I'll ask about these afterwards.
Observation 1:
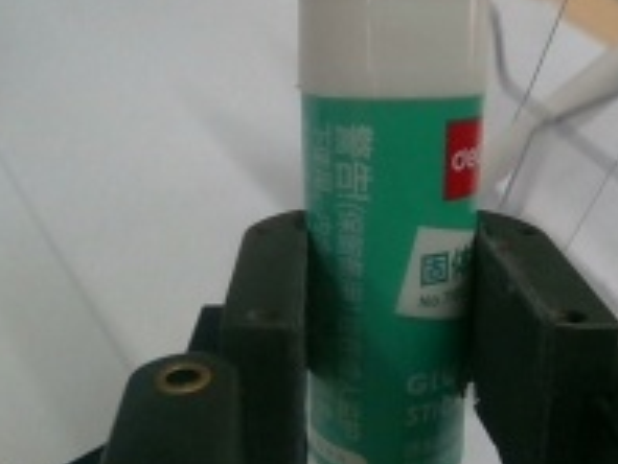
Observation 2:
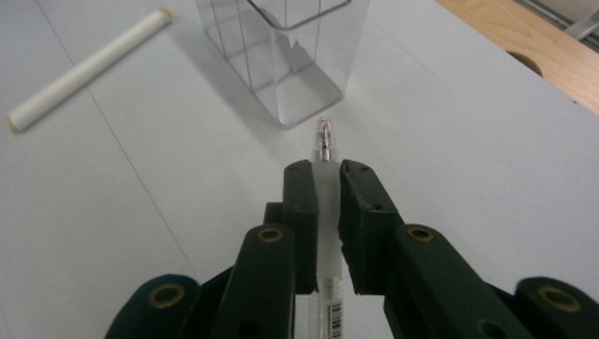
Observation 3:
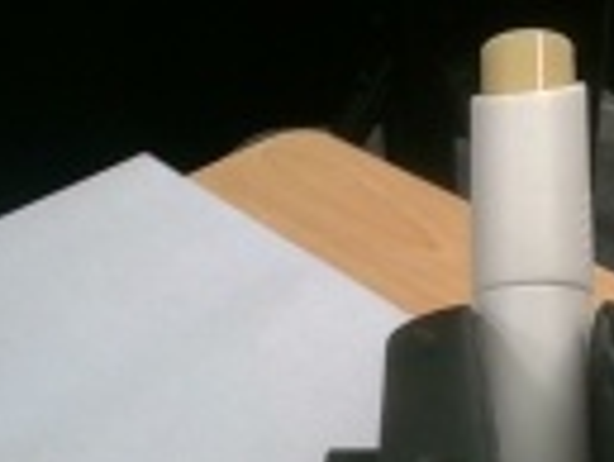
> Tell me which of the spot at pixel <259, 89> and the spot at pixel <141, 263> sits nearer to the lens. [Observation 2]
The closer one is the spot at pixel <141, 263>.
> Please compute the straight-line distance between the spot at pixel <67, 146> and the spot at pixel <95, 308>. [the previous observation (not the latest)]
11.3 cm
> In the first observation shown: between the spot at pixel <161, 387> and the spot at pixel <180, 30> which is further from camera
That would be the spot at pixel <180, 30>.
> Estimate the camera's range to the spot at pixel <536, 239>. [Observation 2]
Its depth is about 19.0 cm.
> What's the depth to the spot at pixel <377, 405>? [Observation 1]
I'd estimate 9.4 cm.
